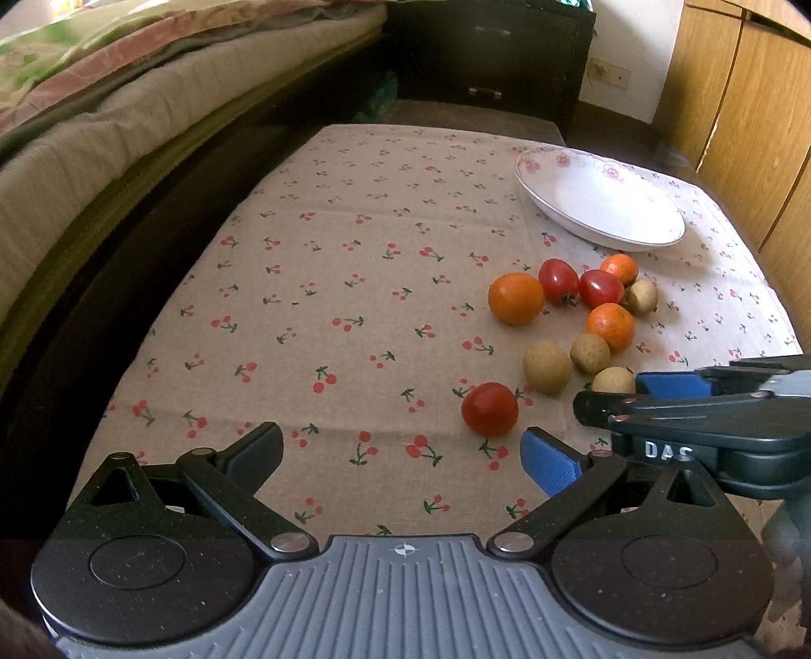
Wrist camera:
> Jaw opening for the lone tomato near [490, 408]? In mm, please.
29mm
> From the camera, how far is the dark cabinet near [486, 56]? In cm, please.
It's about 82.7cm away.
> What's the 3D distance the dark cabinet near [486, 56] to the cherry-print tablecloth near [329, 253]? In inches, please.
Somewhere around 37.9in.
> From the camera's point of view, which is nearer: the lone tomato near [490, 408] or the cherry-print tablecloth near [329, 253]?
That would be the lone tomato.
